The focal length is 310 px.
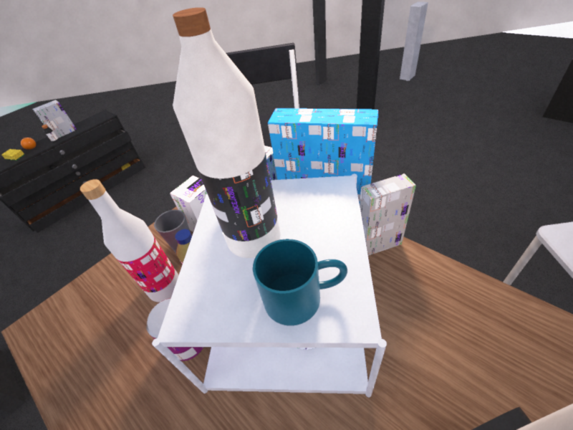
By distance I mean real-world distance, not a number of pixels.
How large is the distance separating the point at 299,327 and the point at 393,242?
0.389 m

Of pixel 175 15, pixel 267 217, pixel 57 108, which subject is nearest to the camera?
pixel 175 15

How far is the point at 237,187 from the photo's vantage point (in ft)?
1.208

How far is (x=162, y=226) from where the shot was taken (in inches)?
28.83

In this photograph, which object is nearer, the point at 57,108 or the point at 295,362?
the point at 295,362

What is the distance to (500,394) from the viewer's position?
19.10 inches

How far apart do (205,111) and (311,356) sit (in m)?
0.444

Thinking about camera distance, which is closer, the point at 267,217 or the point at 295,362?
the point at 267,217

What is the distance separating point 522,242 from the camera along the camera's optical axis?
1620 millimetres

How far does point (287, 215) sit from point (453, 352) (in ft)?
1.228

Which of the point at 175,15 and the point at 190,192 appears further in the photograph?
the point at 190,192

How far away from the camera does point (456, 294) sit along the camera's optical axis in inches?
23.94

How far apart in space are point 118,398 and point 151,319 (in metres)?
0.163

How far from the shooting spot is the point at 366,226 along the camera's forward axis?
630 millimetres

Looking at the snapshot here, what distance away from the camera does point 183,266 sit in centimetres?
47.0

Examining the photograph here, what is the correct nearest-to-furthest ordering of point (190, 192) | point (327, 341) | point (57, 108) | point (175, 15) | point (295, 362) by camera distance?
point (175, 15) → point (327, 341) → point (295, 362) → point (190, 192) → point (57, 108)

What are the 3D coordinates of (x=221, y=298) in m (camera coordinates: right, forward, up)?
(-0.089, 0.424, -0.115)

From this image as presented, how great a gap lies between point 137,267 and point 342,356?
40.9cm

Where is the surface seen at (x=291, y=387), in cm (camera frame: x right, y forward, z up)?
(0.8, 51.3, -28.7)

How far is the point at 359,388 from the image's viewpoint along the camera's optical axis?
50.1cm

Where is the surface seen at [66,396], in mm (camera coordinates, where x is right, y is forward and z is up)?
(-398, 556, -328)

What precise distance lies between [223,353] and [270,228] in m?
0.279

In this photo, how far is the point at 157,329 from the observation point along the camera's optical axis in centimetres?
50.9
